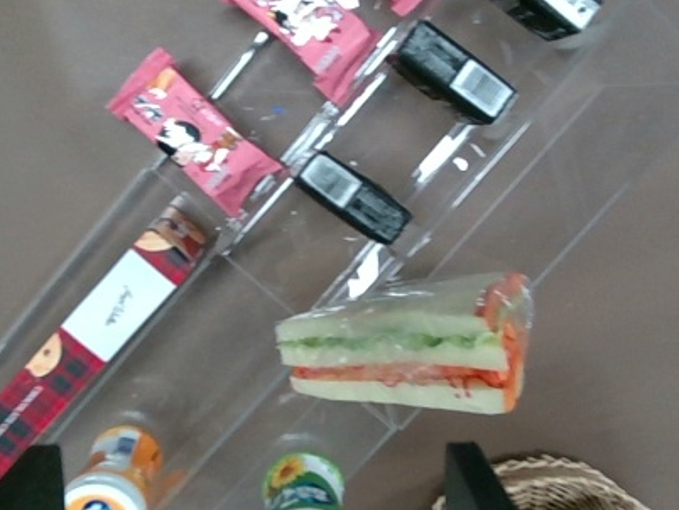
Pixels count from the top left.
Prompt: Distance between end-effector fingertips and the sandwich near <411, 348>, in centimetres?
Response: 18 cm.

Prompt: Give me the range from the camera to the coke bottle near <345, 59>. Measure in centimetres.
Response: I can't tell, because I don't see any coke bottle.

